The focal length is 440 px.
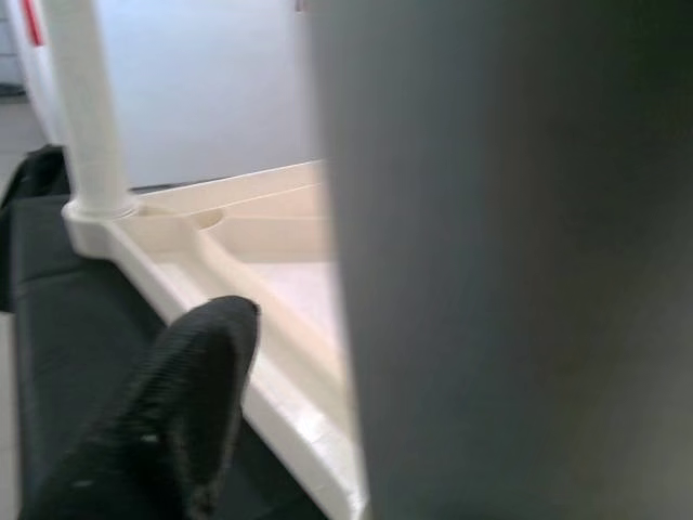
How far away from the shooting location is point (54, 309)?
0.955 feet

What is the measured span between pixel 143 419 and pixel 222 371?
0.052ft

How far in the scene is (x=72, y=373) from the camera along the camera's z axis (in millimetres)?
252

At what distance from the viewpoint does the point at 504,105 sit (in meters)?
0.085

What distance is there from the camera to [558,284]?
0.063 m

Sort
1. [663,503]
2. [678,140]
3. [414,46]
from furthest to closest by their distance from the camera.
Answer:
1. [414,46]
2. [663,503]
3. [678,140]

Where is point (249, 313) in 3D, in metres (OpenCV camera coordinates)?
(-0.020, 0.012, 0.090)

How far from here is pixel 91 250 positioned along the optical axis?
1.110 ft

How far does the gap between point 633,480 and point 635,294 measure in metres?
0.035

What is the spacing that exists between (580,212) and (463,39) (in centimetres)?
4.9

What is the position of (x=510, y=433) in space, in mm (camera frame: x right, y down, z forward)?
(28, 31, 76)

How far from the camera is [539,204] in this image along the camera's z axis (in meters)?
0.060

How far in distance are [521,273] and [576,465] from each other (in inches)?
1.41

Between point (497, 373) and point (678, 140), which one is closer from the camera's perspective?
point (678, 140)

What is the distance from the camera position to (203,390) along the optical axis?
7.0cm

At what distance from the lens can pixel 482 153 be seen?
0.304 feet

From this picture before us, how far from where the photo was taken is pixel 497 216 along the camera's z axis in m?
0.066

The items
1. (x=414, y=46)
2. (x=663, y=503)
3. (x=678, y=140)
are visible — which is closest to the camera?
(x=678, y=140)

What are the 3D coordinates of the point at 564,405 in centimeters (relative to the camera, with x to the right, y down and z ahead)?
(3.4, 2.4, 6.9)

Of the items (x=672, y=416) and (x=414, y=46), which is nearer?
(x=672, y=416)

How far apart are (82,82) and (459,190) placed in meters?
0.326
